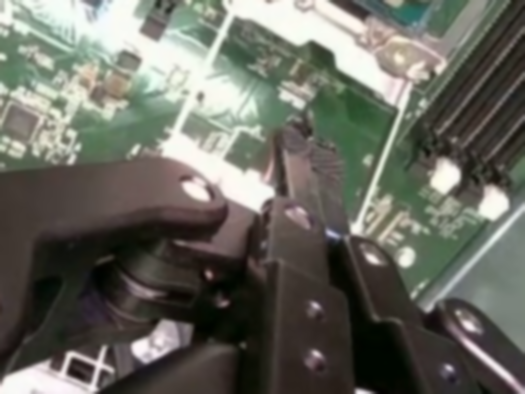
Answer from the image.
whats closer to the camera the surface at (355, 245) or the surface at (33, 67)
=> The closer one is the surface at (355, 245).
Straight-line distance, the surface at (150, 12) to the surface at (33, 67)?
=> It's about 5.0 cm.
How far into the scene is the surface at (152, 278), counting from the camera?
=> It's 10.9 cm away.
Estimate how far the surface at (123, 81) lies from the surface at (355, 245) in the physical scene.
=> They're about 12.2 cm apart.
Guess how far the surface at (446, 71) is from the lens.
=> Looks like 22.2 cm.
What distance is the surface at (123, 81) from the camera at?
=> The depth is 22.2 cm.
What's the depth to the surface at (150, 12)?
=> Estimated at 19.8 cm.
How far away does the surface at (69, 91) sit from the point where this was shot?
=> I'd estimate 22.6 cm.
